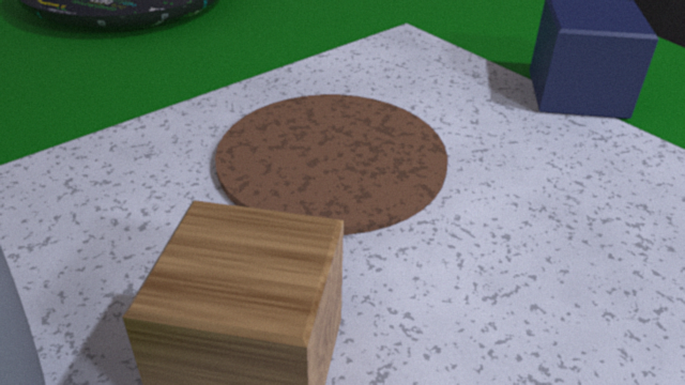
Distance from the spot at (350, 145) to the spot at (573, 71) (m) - 0.106 meters
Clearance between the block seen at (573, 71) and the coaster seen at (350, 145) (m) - 0.056 meters
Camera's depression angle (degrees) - 38 degrees
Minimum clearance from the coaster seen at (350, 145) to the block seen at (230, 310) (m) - 0.037 meters
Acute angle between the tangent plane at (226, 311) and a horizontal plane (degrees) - 0 degrees
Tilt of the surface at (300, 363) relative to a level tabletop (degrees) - 90 degrees
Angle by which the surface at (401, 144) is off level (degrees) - 0 degrees
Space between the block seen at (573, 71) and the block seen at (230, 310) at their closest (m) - 0.157 meters
